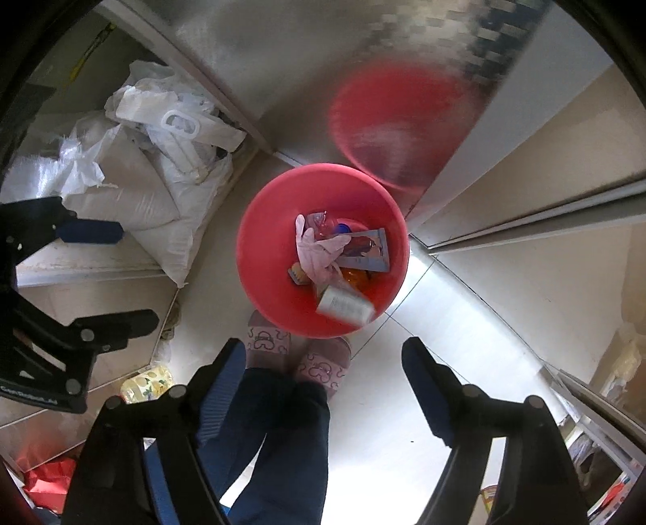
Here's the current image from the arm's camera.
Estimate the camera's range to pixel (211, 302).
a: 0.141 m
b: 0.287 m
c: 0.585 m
c
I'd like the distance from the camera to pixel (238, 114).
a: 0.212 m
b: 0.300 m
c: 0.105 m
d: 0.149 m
b
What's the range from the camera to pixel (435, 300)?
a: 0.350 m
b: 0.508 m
b
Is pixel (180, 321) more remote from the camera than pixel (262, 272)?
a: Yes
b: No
a
